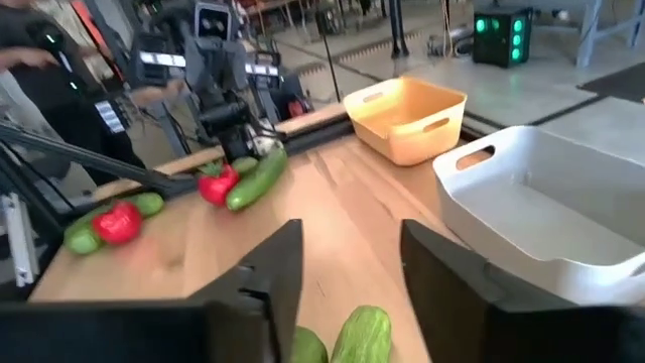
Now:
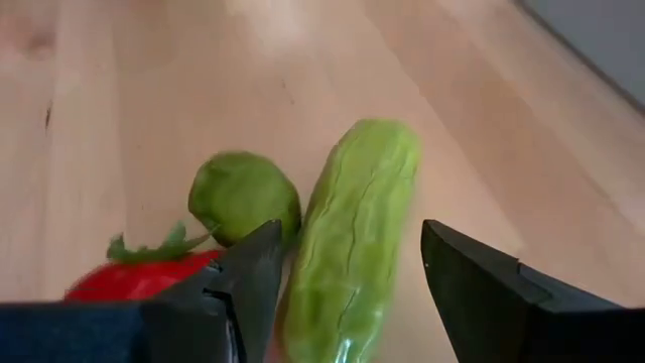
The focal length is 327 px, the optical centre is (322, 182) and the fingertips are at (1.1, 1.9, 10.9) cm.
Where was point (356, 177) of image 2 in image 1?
[355, 338]
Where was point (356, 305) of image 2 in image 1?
out of view
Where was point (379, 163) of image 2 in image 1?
[366, 330]
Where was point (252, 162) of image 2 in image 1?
[304, 330]
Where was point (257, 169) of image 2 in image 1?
[306, 334]
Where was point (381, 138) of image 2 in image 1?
[368, 316]
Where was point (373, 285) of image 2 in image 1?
out of view
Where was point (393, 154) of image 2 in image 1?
[374, 324]
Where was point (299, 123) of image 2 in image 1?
[327, 308]
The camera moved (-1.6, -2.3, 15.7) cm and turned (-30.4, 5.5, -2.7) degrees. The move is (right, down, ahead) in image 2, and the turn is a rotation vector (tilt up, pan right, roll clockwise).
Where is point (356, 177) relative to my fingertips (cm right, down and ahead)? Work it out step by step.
Same point in image 1: (355, 338)
Lens distortion: small
With the camera's turn undone = (355, 338) rotated by (30.4, -5.5, 2.7) degrees = (318, 154)
Disparity in x = 318 - 356 = -38 px
Pixels from centre = 318 - 322 = -4 px
Depth = (focal length * move right - pixels from centre * move ahead) / disparity = (327 * (-1.6) - (-4) * 15.7) / (-38) = (-523.2 - (-62.8)) / (-38) = -460.4 / (-38) = 12.1 cm
Right of the camera = (x - centre x) * depth / focal length = (356 - 322) * 12.1 / 327 = 1.3 cm
Down from the camera = (y - centre y) * depth / focal length = (177 - 182) * 12.1 / 327 = -0.2 cm
From the fingertips = (right, down, depth) - fingertips = (1.3, -0.2, 12.1) - (1.1, 1.9, 10.9) = (0.2, -2.1, 1.2) cm
Would closing now pinch that exact spot? no
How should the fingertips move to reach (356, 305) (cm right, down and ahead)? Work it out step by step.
Same point in image 1: out of view, so can't triangulate
Depth: about 10.5 cm
Right of the camera = (x - centre x) * depth / focal length = (356 - 322) * 10.5 / 327 = 1.1 cm
Down from the camera = (y - centre y) * depth / focal length = (305 - 182) * 10.5 / 327 = 3.9 cm
From the fingertips = (right, down, depth) - fingertips = (1.1, 3.9, 10.5) - (1.1, 1.9, 10.9) = (0.0, 2.0, -0.4) cm
Would closing now pinch that exact spot? no
